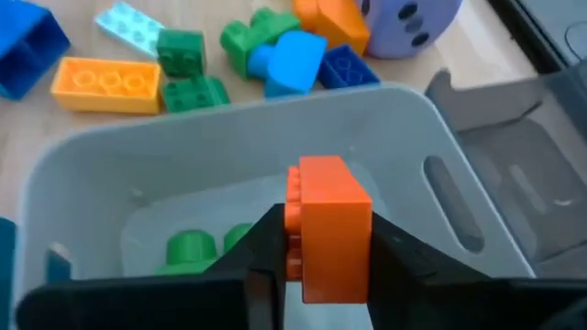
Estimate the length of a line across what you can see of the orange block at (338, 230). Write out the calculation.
Actual size ≈ 2.4 cm
Edges: (285, 230), (371, 230)
Apparent size = 371 - 285 = 86 px
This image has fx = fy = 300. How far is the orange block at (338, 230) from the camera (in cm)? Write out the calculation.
Distance from the camera = focal length * actual size / apparent size = 300 * 2.4 / 86 = 8.4 cm
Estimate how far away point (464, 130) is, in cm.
26.5
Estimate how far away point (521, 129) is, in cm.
27.8
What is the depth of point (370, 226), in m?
0.081
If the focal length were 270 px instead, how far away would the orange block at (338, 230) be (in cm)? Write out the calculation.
Distance from the camera = focal length * actual size / apparent size = 270 * 2.4 / 86 = 7.5 cm
